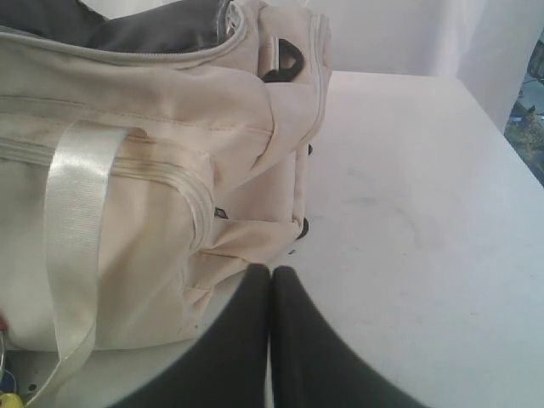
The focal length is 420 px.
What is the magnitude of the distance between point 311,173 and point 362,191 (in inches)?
2.31

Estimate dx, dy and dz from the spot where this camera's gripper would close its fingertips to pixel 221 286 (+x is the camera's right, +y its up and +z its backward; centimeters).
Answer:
(-3.7, -4.4, -19.9)

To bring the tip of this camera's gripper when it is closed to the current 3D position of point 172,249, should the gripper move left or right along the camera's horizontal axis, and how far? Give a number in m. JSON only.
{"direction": "left", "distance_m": 0.051}

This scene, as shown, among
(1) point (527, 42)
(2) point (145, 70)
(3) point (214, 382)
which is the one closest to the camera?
(3) point (214, 382)

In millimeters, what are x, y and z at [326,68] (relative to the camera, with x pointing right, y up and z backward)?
(44, 93, -330)

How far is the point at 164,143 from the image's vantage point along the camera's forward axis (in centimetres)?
23.2

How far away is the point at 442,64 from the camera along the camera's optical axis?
75.5 centimetres

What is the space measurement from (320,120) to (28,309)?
20.6 cm

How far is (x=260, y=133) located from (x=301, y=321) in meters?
0.16

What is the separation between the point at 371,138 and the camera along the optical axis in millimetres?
521

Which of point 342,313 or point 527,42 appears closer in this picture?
point 342,313

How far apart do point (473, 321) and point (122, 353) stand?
9.60 inches

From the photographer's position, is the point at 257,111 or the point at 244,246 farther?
the point at 244,246

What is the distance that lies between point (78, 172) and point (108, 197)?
0.02 m

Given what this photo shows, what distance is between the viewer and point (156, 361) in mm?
270

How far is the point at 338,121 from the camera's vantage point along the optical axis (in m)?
0.56

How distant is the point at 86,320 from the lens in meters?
0.22

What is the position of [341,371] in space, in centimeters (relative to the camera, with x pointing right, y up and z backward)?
(1.2, -3.0, -6.9)

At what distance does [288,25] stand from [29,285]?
26.2 centimetres

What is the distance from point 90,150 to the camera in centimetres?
21.5

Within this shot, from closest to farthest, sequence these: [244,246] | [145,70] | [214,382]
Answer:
[214,382]
[145,70]
[244,246]

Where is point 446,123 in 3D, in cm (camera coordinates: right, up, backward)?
(23.4, 8.4, -56.2)

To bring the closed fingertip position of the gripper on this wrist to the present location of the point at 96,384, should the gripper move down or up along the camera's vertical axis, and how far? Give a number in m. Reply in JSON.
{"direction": "down", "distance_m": 0.088}

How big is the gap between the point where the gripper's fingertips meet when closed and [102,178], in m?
0.13

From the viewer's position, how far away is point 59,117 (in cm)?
25.5

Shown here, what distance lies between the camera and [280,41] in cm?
32.1

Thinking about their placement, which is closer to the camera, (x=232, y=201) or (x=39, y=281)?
(x=39, y=281)
